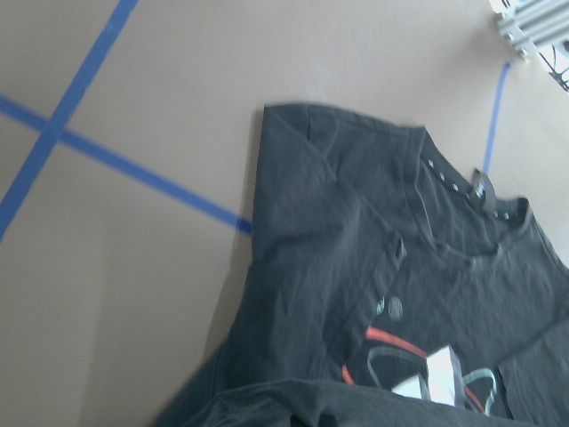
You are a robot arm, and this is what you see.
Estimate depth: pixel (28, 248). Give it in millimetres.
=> 242 mm
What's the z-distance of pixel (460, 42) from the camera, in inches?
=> 19.1 in
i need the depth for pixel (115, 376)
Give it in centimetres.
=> 25.7 cm
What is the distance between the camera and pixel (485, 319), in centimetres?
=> 44.4 cm
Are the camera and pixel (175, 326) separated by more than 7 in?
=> yes
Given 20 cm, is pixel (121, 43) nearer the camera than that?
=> no
